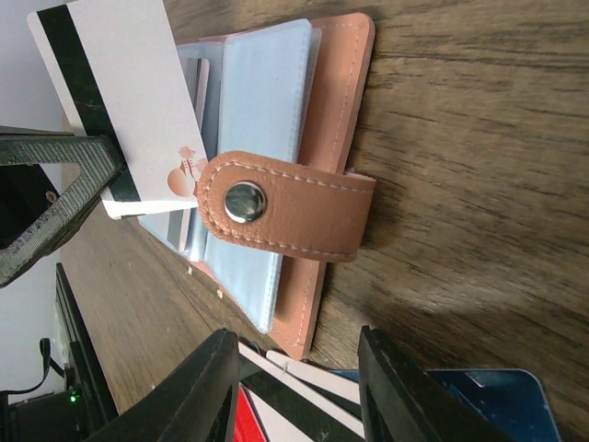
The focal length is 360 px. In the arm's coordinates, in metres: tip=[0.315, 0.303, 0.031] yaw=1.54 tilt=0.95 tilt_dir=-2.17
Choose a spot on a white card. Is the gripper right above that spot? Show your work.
White card: pixel (109, 52)
Going straight down, the gripper lands at: (343, 337)
Gap right in the image ≈ -0.077 m
Gap up in the image ≈ 0.100 m
Image right, in the arm's axes = (cos(yaw), sin(yaw)) = (cos(1.54), sin(1.54)) = (0.031, 1.000)
Image up, in the arm's axes = (-sin(yaw), cos(yaw)) = (-1.000, 0.031)
Move = gap right × image right + gap up × image up = -0.077 × (0.031, 1.000) + 0.100 × (-1.000, 0.031) = (-0.102, -0.074) m
Goal = tip + move = (0.315, 0.303) + (-0.102, -0.074) = (0.213, 0.229) m
Distance to move = √((-0.102)² + (-0.074)²) = 0.126 m
Lined up (within 0.02 m)? 0.126 ≥ 0.02, so no
